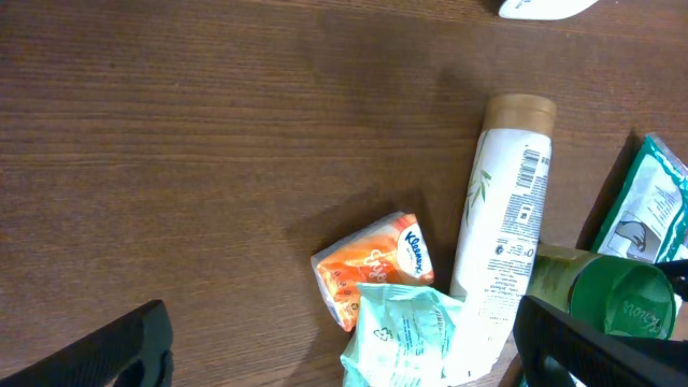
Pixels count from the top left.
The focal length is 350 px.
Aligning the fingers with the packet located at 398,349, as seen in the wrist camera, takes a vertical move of 10.7 centimetres down.
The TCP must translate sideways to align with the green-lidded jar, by 16.7 centimetres to the right.
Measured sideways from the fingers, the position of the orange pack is 2.4 centimetres to the right.
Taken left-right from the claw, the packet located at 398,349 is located 3.3 centimetres to the right.
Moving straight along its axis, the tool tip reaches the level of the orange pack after 11.5 centimetres.
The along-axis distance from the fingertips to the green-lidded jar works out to 9.8 centimetres.
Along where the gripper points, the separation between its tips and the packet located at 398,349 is 7.9 centimetres.
